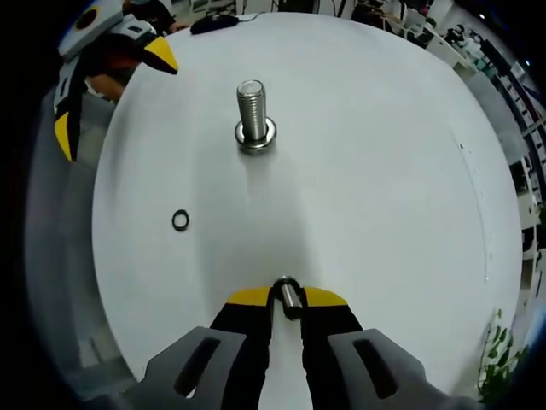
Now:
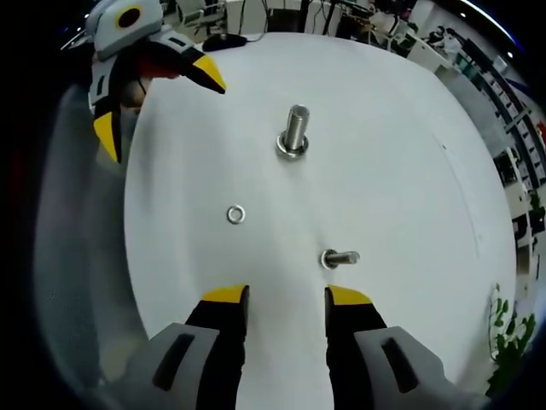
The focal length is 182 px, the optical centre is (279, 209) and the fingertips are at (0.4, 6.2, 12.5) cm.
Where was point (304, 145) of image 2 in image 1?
[270, 134]
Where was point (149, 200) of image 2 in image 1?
[112, 199]
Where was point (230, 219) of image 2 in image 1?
[176, 225]
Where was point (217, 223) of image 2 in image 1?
[161, 230]
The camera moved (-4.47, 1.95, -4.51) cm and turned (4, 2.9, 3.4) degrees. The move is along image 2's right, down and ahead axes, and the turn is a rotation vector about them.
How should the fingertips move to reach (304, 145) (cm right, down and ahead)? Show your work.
Match in image 1: (270, 134)
Lens distortion: small
Corrected for the turn = (270, 134) rotated by (-4, -2.9, -3.4) degrees = (257, 149)
Disparity in x = 257 - 304 = -47 px
Pixels from centre = 257 - 279 = -22 px
Depth = (focal length × move right - pixels from centre × move ahead) / disparity = (182 × (-4.47) - (-22) × (-4.51)) / (-47) = (-813.54 - 99.22) / (-47) = -912.76 / (-47) = 19.4 cm
Right of the camera ≈ 2.9 cm
Down from the camera ≈ -7.1 cm
Offset = (right, down, depth) - fingertips = (2.9, -7.1, 19.4) - (0.4, 6.2, 12.5) = (2.5, -13.3, 6.9) cm
Would closing now pinch that exact spot? no
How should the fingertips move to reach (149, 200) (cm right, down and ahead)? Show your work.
Match in image 1: (112, 199)
Lens distortion: too large to triangulate
Estimated depth ≈ 17.6 cm
Right of the camera ≈ -15.4 cm
Down from the camera ≈ -1.1 cm
Offset = (right, down, depth) - fingertips = (-15.4, -1.1, 17.6) - (0.4, 6.2, 12.5) = (-15.8, -7.3, 5.1) cm
Would closing now pinch that exact spot? no
